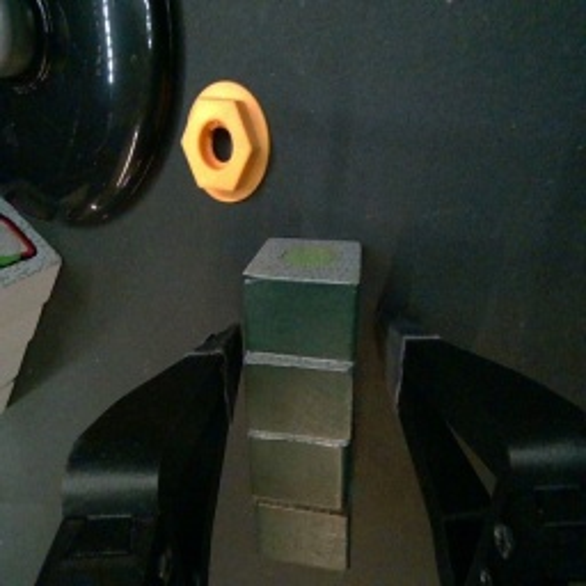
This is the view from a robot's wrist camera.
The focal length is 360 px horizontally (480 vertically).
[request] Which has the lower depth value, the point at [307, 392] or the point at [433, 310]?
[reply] point at [307, 392]
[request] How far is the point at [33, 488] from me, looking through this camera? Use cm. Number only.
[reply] 21.2
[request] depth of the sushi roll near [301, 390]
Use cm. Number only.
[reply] 11.3
